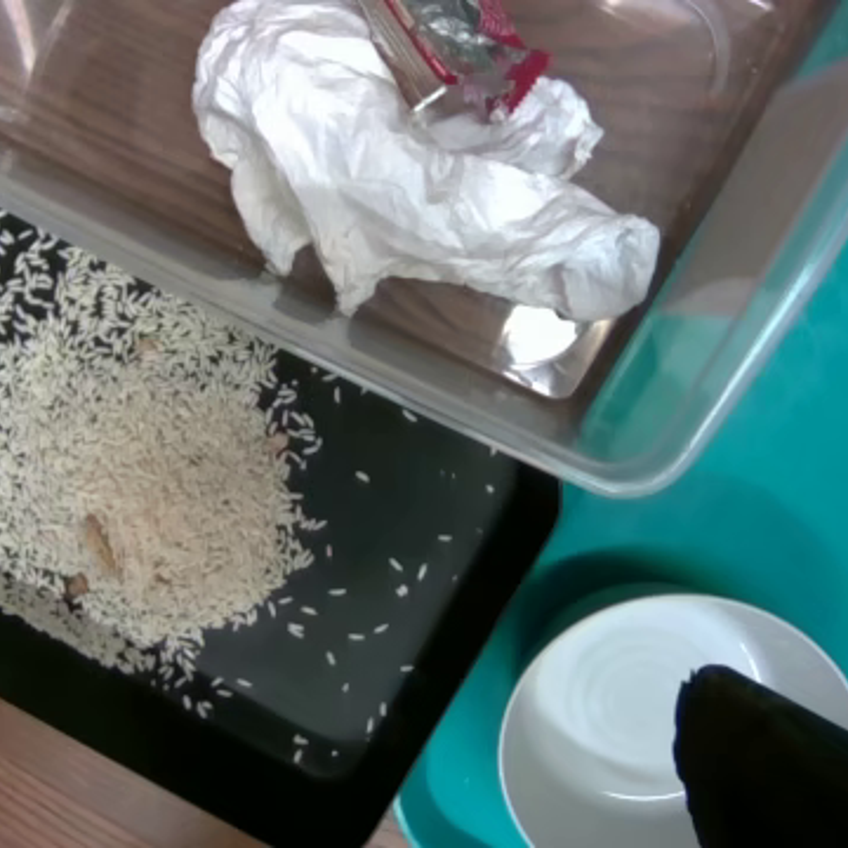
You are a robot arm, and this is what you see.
Moving straight along its axis, the tool tip reaches the level of the black tray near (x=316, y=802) after 5.8 inches.
The gripper, to aim squarely at the black tray, must move in the image down.
